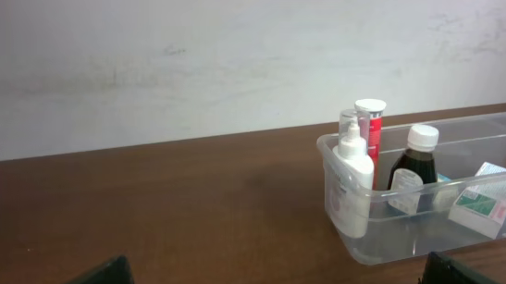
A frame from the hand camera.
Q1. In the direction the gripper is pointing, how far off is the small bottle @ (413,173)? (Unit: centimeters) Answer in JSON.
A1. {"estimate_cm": 22.5}

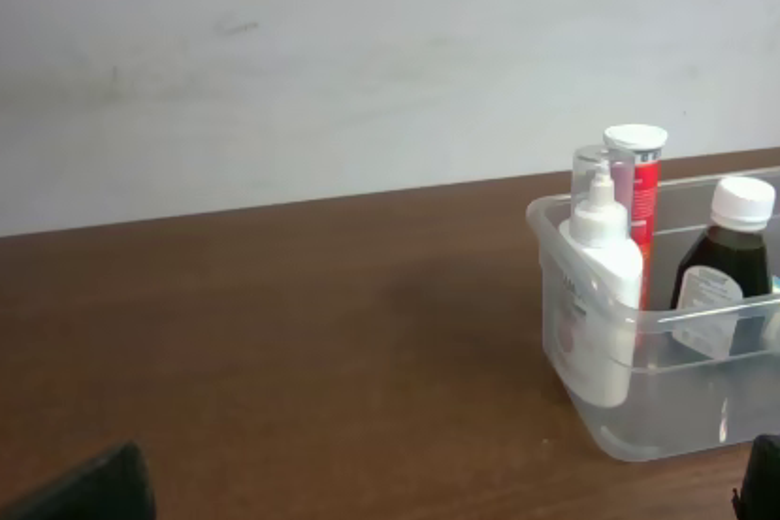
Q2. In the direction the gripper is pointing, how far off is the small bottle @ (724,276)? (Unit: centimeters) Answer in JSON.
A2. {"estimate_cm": 22.2}

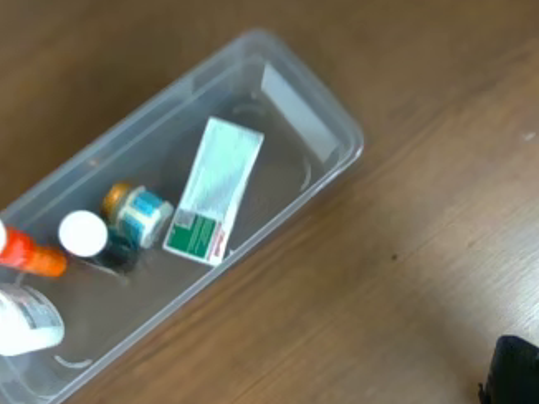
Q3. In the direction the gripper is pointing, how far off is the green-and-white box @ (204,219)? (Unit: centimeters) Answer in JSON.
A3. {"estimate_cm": 32.3}

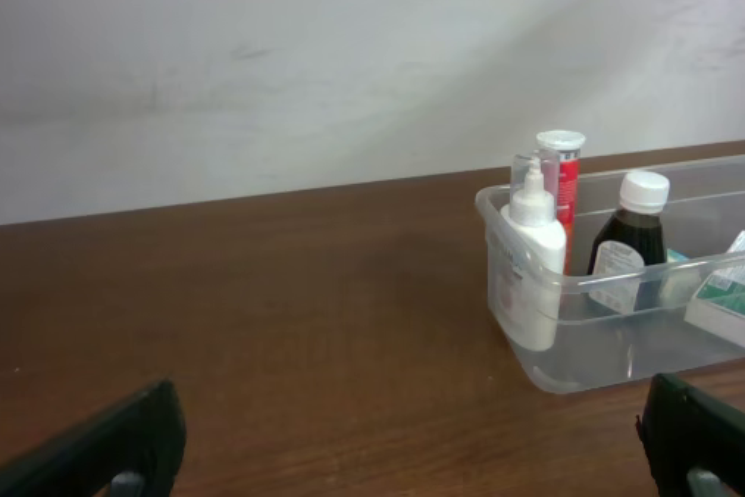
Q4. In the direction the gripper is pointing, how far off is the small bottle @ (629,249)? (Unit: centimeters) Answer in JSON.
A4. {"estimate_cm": 22.5}

